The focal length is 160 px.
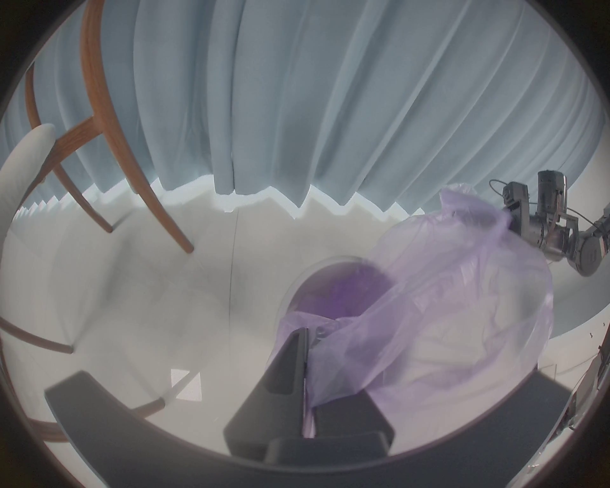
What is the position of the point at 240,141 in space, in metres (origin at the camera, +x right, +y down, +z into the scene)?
(-0.156, -0.252, 0.349)

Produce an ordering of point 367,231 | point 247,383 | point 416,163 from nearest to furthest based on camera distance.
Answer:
1. point 247,383
2. point 416,163
3. point 367,231

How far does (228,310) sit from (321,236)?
36.0 cm

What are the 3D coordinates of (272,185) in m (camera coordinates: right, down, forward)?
(-0.116, -0.213, 0.568)

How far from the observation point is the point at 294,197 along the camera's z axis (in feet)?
1.772

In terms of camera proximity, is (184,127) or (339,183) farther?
(339,183)

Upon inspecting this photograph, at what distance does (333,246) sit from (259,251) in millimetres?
240

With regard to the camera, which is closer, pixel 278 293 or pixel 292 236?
pixel 278 293

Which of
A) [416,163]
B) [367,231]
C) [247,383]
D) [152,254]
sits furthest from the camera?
[367,231]

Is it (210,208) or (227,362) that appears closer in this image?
(227,362)

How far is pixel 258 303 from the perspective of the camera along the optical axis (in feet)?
1.320

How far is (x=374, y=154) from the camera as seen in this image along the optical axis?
41.9 centimetres

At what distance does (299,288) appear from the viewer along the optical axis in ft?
0.685

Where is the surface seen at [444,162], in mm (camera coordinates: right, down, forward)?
(530, -310, 465)

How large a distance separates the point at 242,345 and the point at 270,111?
0.555m

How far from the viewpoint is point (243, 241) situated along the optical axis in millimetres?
470

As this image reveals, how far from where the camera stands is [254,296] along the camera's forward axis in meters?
0.408

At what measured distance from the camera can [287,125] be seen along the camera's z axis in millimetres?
372

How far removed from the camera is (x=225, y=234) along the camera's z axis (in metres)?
0.463

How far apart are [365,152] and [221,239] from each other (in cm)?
49.0

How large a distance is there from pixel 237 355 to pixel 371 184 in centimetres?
71.1

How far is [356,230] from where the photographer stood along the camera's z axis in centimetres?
60.9

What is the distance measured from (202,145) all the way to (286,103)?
0.918ft
